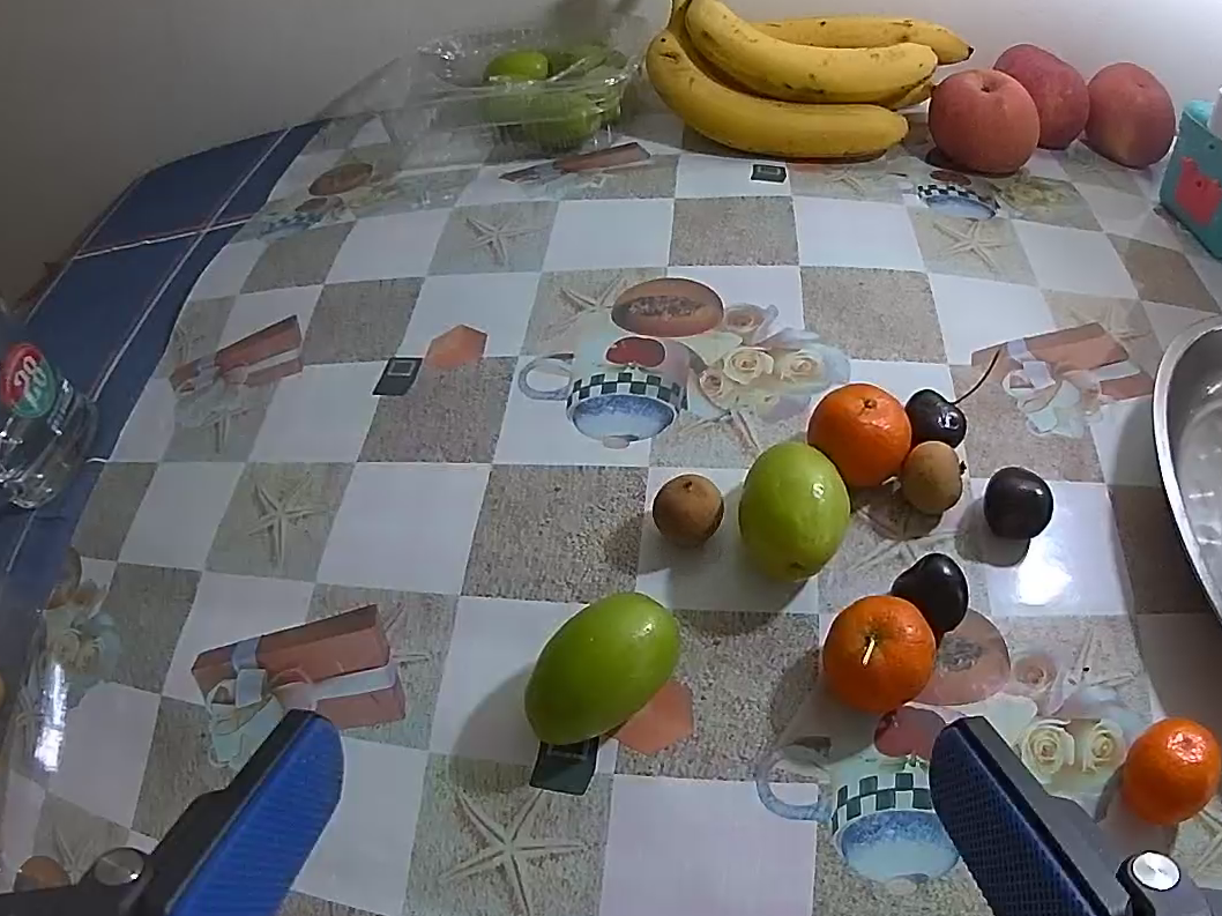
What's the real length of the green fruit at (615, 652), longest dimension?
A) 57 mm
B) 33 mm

A

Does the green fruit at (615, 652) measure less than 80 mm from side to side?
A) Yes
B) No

A

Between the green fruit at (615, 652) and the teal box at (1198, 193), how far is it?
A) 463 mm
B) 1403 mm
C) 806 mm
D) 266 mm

A

